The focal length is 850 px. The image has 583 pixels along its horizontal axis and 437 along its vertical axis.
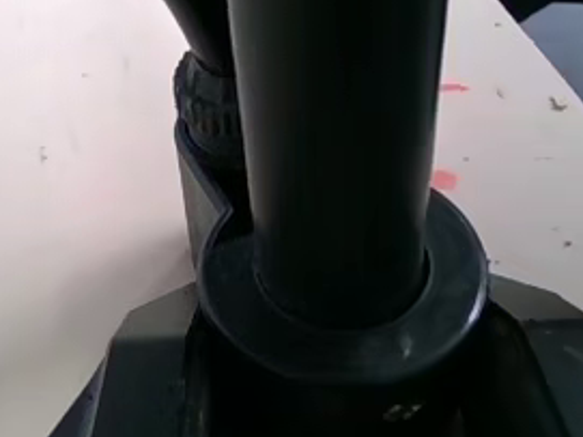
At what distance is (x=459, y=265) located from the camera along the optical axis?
0.081 m

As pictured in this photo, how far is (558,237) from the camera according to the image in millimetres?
113

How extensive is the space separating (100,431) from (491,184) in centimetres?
7.2

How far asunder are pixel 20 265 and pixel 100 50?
0.046 m

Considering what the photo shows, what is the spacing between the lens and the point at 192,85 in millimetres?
87

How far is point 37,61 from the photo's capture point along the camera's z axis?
0.134m

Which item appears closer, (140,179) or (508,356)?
(508,356)

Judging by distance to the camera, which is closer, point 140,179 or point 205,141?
point 205,141

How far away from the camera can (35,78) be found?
0.131 m

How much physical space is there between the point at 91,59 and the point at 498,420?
8.8cm

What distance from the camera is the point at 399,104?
0.206 ft

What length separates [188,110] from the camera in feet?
0.289

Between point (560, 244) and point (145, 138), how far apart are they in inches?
2.33

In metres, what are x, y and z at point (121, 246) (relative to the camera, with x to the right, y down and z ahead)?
(-0.022, 0.004, 0.107)

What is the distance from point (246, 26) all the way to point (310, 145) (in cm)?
1.0

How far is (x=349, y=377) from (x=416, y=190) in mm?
17

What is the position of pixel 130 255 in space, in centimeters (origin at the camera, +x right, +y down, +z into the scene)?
(-2.0, 0.5, 10.6)

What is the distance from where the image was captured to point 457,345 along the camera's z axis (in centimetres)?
7.4

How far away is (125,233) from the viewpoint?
0.356ft

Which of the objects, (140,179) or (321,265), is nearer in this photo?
(321,265)

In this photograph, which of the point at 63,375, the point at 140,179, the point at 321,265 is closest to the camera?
the point at 321,265

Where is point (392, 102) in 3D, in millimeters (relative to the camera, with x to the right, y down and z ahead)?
(7, -8, 63)

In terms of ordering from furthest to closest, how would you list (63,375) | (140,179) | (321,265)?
1. (140,179)
2. (63,375)
3. (321,265)
